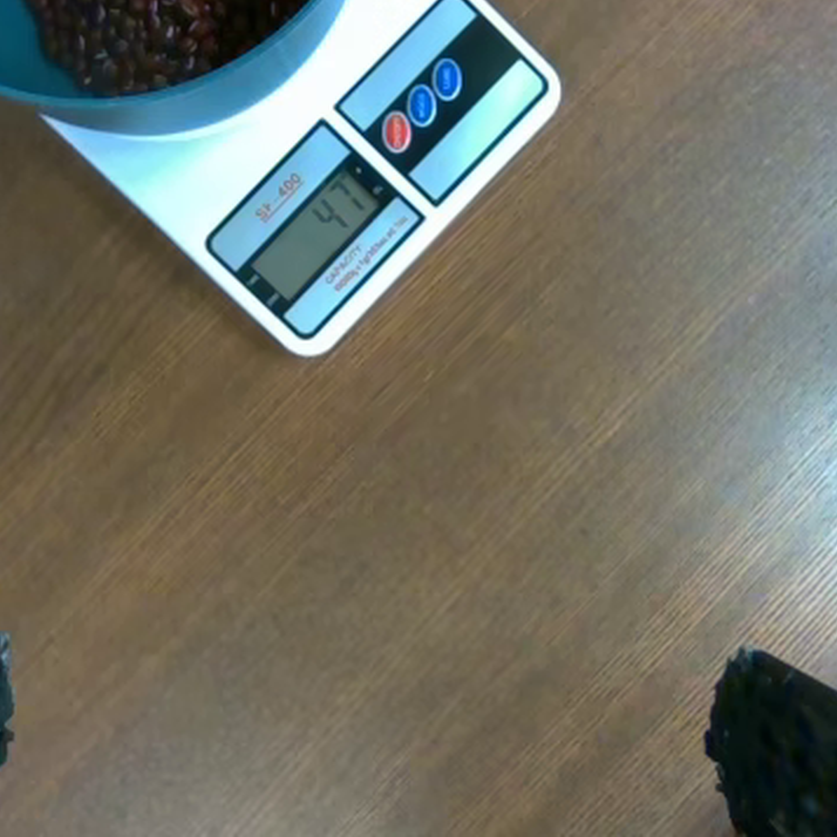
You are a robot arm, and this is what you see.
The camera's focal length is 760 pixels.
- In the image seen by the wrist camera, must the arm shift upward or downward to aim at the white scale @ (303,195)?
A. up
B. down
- A
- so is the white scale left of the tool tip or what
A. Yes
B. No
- A
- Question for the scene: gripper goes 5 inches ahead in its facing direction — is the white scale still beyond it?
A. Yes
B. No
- A
